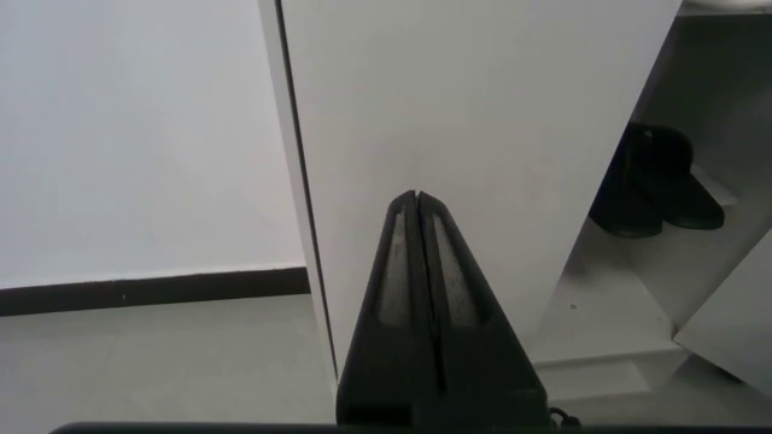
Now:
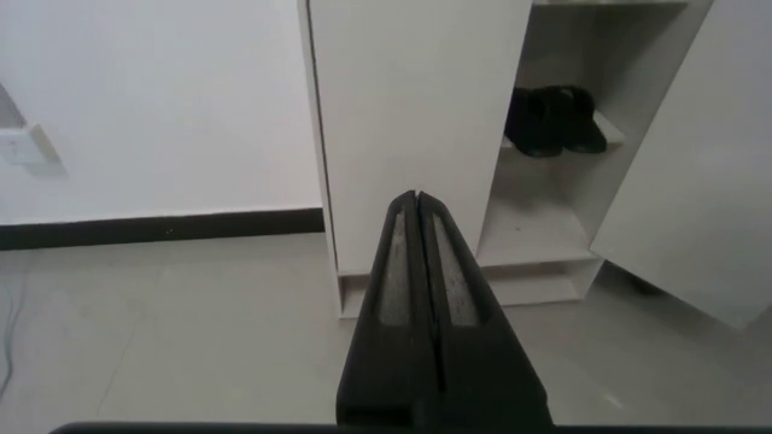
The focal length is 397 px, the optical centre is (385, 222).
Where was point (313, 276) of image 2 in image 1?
[302, 359]
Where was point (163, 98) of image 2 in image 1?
[95, 138]
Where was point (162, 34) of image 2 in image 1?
[82, 54]
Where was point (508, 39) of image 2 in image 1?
[622, 77]
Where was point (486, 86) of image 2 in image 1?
[573, 151]
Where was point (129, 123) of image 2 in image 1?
[53, 171]
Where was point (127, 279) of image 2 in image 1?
[64, 363]
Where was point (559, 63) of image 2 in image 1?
hidden
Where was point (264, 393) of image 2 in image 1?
out of view
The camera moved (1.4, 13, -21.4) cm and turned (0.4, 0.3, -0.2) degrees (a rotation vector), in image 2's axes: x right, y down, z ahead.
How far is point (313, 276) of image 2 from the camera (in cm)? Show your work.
Match in image 1: (302, 359)
Lens distortion: small
Without the rotation = (302, 359) rotated by (-0.4, -0.3, 0.2) degrees = (299, 362)
Disparity in y = 362 - 276 = 86 px
Pixels from centre = 362 - 222 = 140 px
Depth = (focal length * move down - pixels from centre * move ahead) / disparity = (397 * 13 - 140 * (-21.4)) / 86 = (5161 - (-2996)) / 86 = 8157 / 86 = 94.8 cm
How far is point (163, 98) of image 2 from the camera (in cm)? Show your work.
Match in image 1: (95, 138)
Lens distortion: small
Without the rotation = (95, 138) rotated by (-0.4, -0.3, 0.2) degrees = (93, 140)
Disparity in x = 93 - 163 = -70 px
Pixels from centre = 93 - 385 = -292 px
Depth = (focal length * move right - pixels from centre * move ahead) / disparity = (397 * 1.4 - (-292) * (-21.4)) / (-70) = (555.8 - 6248.8) / (-70) = -5693 / (-70) = 81.3 cm
